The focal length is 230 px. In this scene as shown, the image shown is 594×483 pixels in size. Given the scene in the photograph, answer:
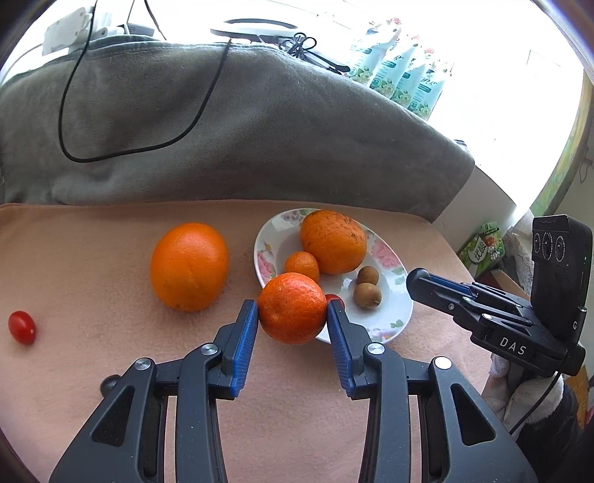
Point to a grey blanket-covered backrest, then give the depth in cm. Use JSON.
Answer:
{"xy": [259, 123], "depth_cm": 19.6}

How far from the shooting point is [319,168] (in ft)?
0.892

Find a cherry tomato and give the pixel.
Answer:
(21,327)

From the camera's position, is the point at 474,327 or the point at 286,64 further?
the point at 286,64

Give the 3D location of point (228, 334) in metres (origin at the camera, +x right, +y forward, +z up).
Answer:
(-0.027, 0.090, -0.037)

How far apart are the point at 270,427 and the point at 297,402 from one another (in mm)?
30

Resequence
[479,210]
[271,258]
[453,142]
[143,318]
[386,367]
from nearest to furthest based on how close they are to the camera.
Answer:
1. [386,367]
2. [143,318]
3. [271,258]
4. [453,142]
5. [479,210]

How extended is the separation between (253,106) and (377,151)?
17.7cm

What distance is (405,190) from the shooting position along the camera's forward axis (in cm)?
35.7

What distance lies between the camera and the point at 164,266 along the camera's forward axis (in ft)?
0.467

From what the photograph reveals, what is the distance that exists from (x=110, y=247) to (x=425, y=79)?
0.681 meters

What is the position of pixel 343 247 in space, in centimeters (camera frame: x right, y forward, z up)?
(4.8, 21.1, 0.0)

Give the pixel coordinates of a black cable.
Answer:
(60, 122)

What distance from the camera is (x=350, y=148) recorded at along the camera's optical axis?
0.261 meters

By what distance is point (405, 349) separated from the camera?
20.7 centimetres

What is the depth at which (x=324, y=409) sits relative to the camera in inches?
5.79

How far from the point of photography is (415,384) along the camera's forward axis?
62 mm

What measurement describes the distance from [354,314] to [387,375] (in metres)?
0.161

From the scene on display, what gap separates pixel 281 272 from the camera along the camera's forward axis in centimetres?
21.7

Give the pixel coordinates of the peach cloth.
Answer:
(92, 352)

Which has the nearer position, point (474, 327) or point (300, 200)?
point (474, 327)
